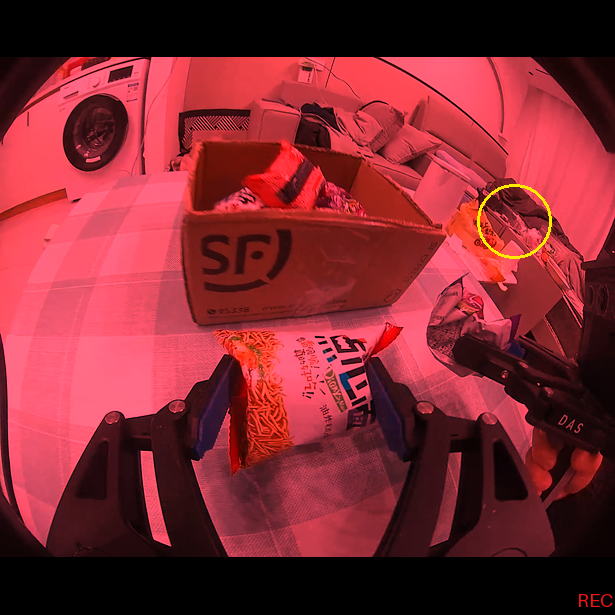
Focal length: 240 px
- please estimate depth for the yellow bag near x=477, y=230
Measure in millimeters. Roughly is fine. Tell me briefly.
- 702 mm or so.
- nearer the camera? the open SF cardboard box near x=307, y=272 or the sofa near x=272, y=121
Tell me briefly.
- Should be the open SF cardboard box.
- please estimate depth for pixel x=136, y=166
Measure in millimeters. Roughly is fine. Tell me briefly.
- Around 1112 mm.
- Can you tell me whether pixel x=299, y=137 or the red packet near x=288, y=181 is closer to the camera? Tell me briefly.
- The red packet near x=288, y=181 is closer.
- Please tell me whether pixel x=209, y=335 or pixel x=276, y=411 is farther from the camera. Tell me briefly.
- Farther: pixel x=209, y=335
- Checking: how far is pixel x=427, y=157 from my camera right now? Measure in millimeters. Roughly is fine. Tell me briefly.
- Around 1490 mm.
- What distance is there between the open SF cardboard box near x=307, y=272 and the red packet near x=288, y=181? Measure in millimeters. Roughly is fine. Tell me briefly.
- It comes to 76 mm.
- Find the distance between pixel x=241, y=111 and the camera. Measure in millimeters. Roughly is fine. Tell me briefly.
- It's roughly 1516 mm from the lens.
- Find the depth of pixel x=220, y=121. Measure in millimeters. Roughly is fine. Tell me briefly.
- About 1528 mm.
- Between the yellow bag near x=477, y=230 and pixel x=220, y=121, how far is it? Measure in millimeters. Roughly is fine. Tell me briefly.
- approx 2036 mm
